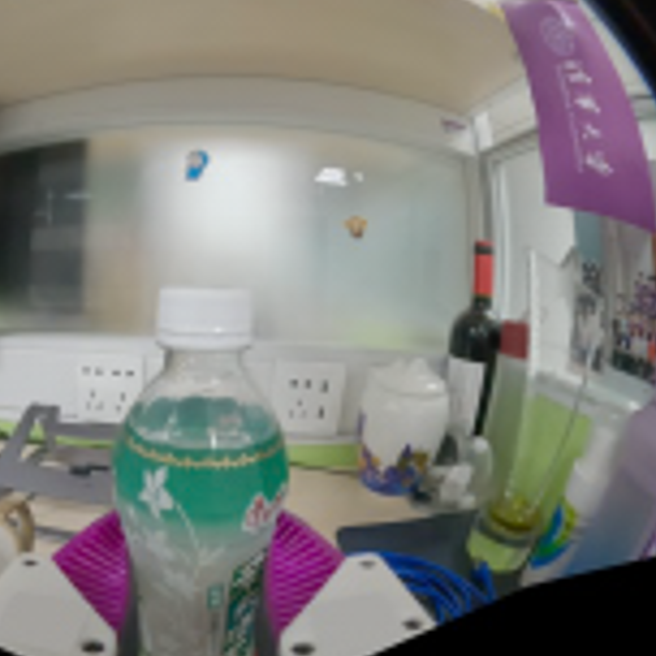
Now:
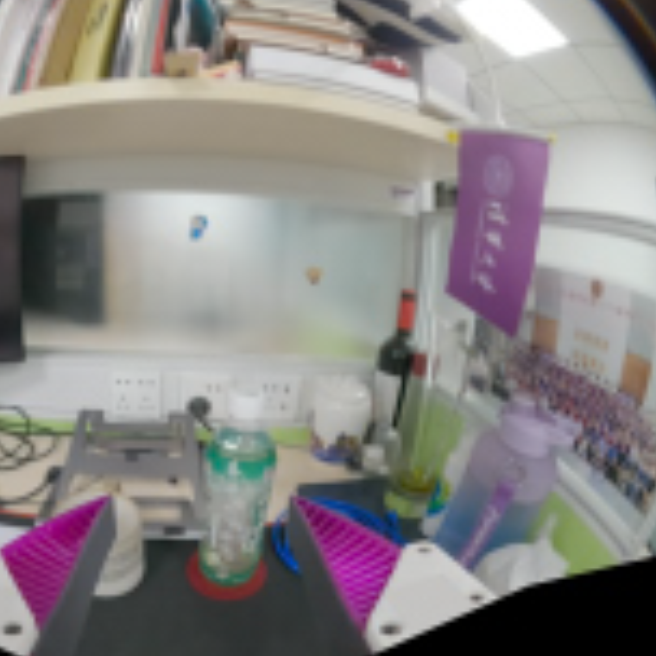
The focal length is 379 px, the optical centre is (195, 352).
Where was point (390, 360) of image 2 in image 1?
[468, 340]
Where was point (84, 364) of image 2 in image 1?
[45, 348]
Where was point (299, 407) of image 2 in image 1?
[344, 413]
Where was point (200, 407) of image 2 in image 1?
hidden
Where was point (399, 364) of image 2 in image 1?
[480, 345]
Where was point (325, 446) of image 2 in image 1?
[382, 469]
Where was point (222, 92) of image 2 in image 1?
out of view
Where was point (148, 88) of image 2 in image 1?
out of view
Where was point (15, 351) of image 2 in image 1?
out of view
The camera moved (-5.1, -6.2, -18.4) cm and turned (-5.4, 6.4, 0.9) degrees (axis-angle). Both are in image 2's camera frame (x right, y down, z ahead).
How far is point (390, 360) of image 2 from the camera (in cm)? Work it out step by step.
Match in image 1: (468, 340)
Lens distortion: too large to triangulate
Estimated depth ≈ 54.1 cm
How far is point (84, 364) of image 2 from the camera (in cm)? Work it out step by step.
Match in image 1: (45, 348)
Lens distortion: too large to triangulate
Estimated depth ≈ 59.6 cm
